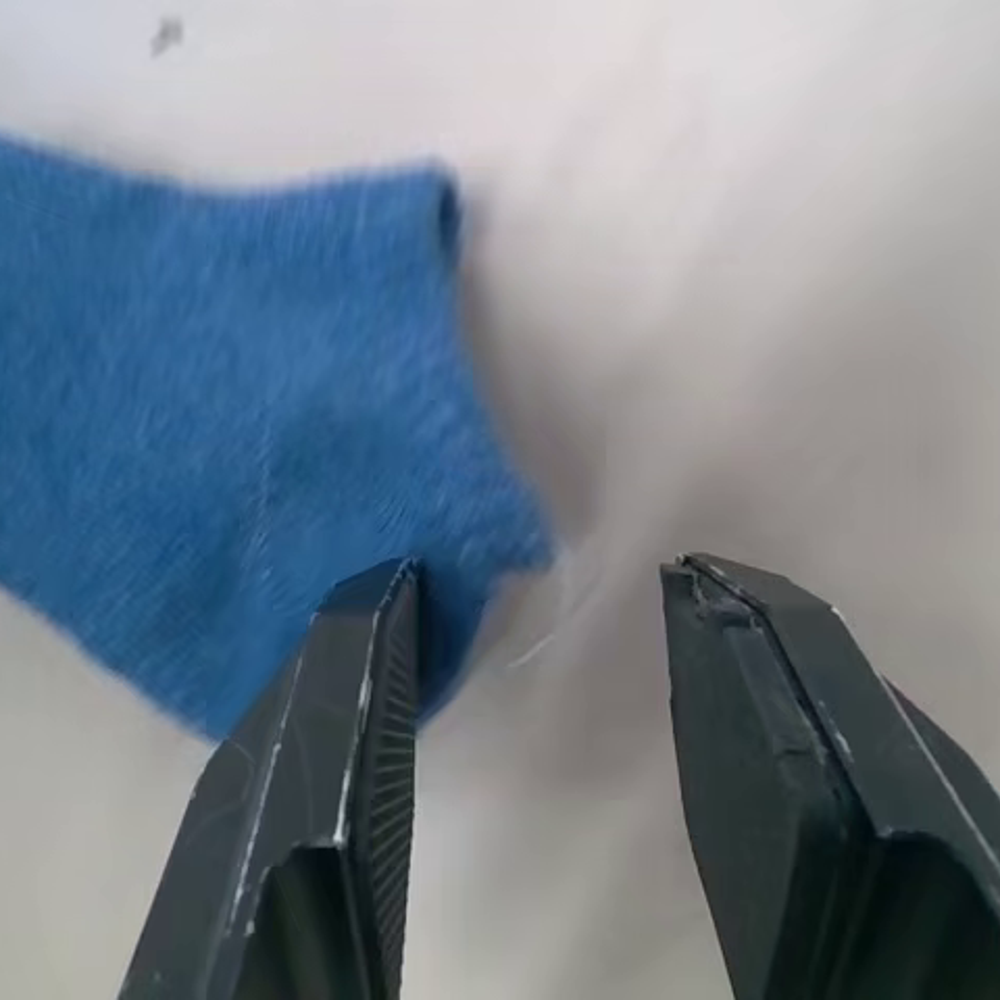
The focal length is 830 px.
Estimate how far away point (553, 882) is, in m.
0.084
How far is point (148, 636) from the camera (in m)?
0.108
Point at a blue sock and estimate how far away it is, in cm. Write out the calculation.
Position in the image: (121, 417)
Opposite edges: (142, 693), (193, 187)
Span in pixels = √((193 - 142)² + (693 - 187)²) = 509 px
Real span ≈ 7.3 cm
Depth = focal length × real span / span in pixels = 830 × 7.3 / 509 = 11.9 cm
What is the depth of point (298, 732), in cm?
6.6
